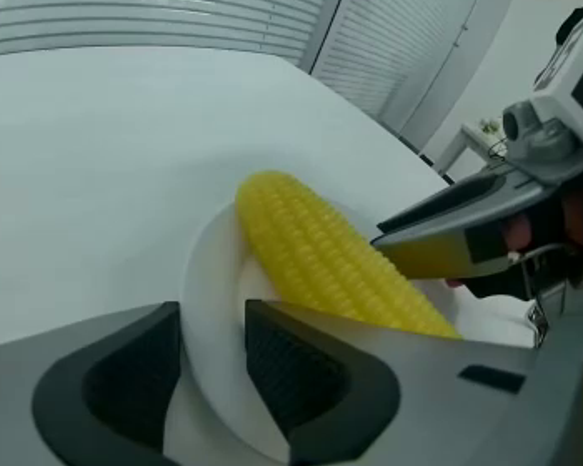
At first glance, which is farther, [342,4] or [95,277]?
[342,4]

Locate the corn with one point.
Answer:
[323, 253]

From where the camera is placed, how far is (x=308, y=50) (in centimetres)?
55.1

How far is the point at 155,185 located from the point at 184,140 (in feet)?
0.211

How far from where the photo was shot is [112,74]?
21.1cm

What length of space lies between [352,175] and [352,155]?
43mm

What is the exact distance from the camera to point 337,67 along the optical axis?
2.167ft

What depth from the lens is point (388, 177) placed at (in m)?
0.303

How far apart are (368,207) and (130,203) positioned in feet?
0.681

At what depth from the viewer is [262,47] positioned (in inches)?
18.23

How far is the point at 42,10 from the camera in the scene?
14.3cm

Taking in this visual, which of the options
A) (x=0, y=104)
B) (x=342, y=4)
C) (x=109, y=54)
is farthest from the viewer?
(x=342, y=4)

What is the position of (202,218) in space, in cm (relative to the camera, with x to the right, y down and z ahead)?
(-5.8, -0.8, 15.8)

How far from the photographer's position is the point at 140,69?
24.2 centimetres

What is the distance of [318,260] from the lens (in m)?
0.140

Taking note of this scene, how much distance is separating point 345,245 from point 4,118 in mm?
296

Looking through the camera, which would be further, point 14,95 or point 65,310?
point 14,95

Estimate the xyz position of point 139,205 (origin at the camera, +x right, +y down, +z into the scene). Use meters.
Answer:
(-0.097, -0.015, 0.140)
